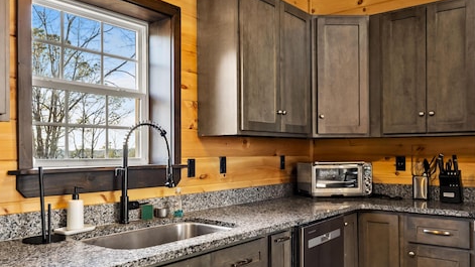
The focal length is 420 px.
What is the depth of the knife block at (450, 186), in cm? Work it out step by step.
Opposite edges: (450, 170), (450, 203)
True size ≈ 23.5 cm
Size in pixels = 203 - 170 = 33 px
Distance = focal length × true size / size in pixels = 420 × 23.5 / 33 = 299.1 cm
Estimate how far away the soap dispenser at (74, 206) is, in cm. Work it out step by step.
Opposite edges: (75, 186), (75, 230)
True size ≈ 20.1 cm
Size in pixels = 230 - 186 = 44 px
Distance = focal length × true size / size in pixels = 420 × 20.1 / 44 = 191.9 cm
